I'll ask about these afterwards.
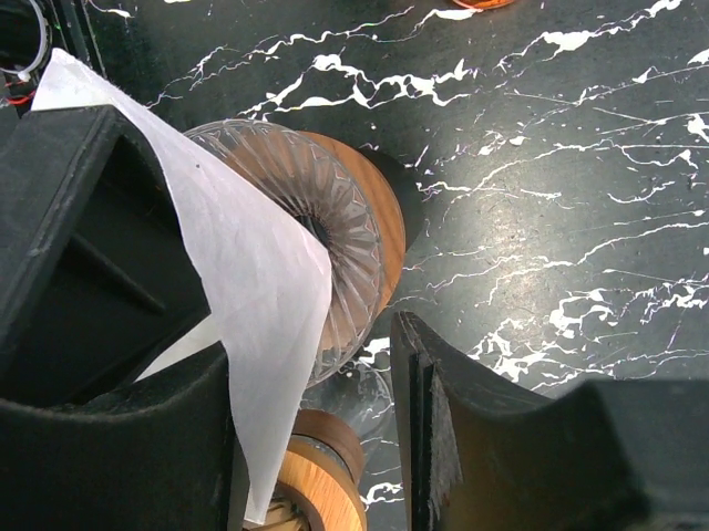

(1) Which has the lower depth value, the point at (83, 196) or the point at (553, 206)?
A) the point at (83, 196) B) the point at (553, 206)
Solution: A
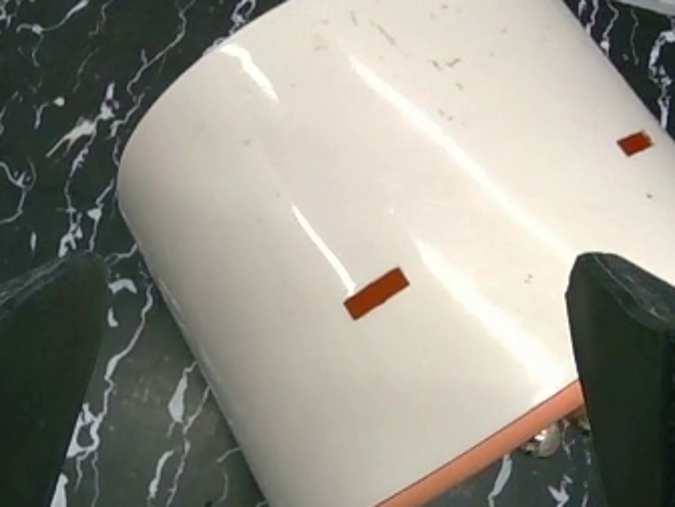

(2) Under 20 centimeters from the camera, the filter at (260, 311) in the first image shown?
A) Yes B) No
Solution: A
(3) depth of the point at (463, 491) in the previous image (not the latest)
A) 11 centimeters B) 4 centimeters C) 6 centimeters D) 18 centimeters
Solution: C
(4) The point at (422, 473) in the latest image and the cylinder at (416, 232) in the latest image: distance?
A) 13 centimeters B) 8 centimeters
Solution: B
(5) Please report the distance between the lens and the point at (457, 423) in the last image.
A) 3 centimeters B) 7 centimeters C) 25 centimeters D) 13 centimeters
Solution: C
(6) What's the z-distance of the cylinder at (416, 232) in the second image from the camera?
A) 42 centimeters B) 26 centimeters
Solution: B
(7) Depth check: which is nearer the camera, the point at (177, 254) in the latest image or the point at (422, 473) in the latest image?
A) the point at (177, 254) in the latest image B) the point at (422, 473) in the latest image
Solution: B
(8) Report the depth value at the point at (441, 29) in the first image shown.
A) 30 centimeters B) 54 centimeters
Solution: A
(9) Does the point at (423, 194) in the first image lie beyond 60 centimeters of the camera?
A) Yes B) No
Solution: B
